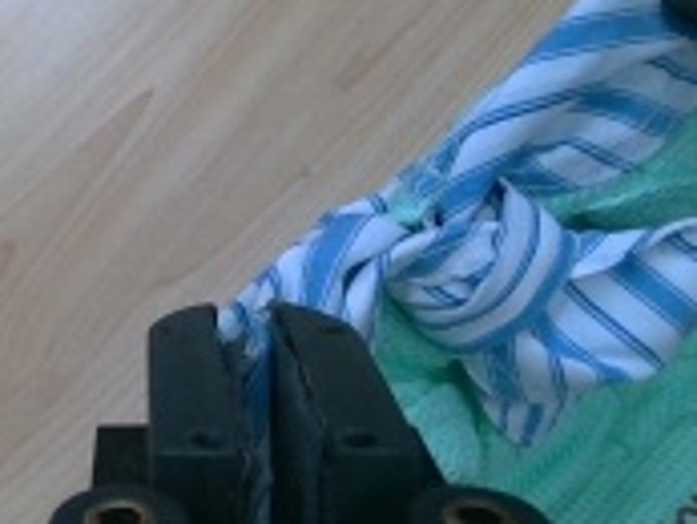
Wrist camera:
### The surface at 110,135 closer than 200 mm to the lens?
no

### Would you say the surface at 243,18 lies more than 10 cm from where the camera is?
yes

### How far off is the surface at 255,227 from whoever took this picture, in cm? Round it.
It's 27 cm away.

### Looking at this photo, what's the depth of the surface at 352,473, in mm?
I'd estimate 75 mm.

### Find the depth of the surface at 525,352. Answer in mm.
Close to 121 mm.

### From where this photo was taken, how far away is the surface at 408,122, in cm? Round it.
Roughly 29 cm.

